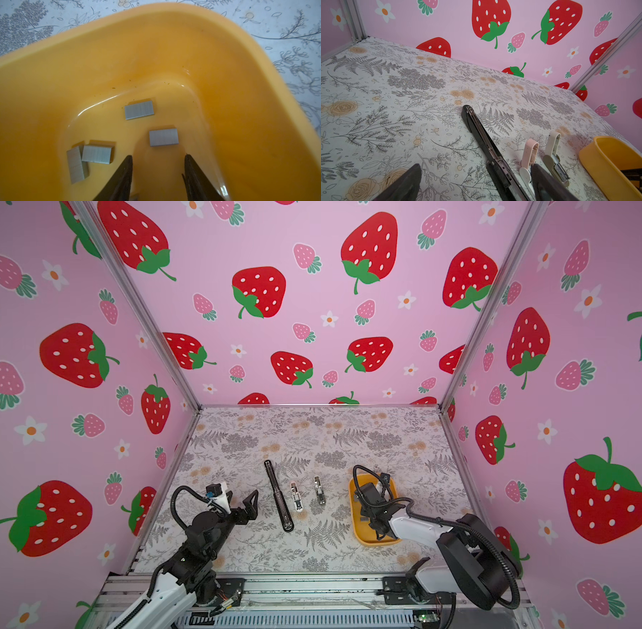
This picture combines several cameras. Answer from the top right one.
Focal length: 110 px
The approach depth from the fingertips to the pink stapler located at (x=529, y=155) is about eighty-nine millimetres.
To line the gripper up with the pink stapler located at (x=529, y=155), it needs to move one hundred two millimetres right.
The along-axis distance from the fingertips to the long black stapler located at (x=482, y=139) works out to one hundred twenty millimetres.
